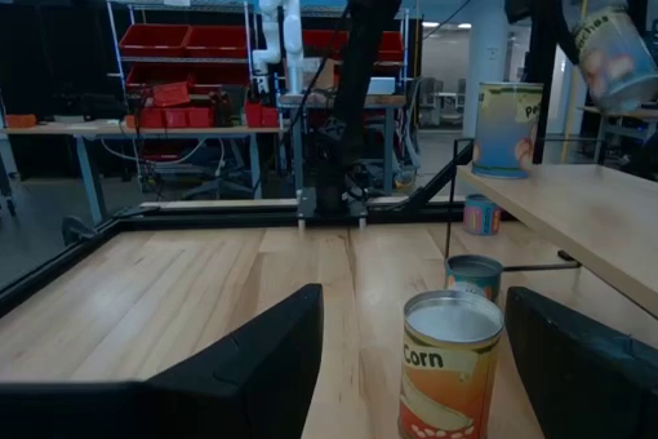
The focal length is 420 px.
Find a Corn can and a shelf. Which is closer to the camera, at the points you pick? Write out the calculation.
Corn can: pixel (450, 376), depth ≈ 26.8 cm
Shelf: pixel (641, 233), depth ≈ 30.0 cm
Compare the depths: 26.8 < 30.0
Closer: Corn can
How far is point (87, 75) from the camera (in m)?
3.593
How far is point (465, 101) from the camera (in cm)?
415.5
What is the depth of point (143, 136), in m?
2.997
